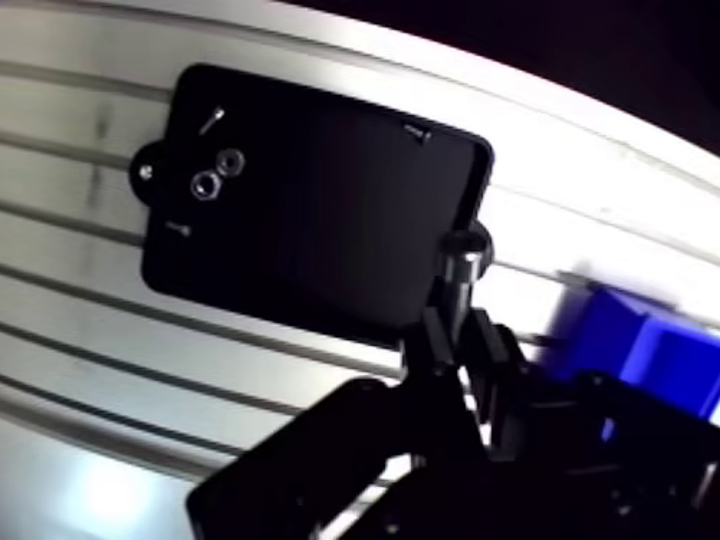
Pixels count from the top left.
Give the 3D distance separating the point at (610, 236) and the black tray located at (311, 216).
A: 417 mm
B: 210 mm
B
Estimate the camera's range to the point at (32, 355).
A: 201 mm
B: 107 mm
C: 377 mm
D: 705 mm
C
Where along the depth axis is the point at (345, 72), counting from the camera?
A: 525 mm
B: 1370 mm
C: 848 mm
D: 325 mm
D
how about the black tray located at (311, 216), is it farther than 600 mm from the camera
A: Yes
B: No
B
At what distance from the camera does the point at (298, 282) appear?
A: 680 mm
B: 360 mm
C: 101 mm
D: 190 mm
B
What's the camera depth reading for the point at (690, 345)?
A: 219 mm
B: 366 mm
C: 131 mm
B
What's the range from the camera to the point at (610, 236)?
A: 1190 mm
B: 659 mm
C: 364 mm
C
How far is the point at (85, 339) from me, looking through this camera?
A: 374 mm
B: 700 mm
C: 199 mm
A
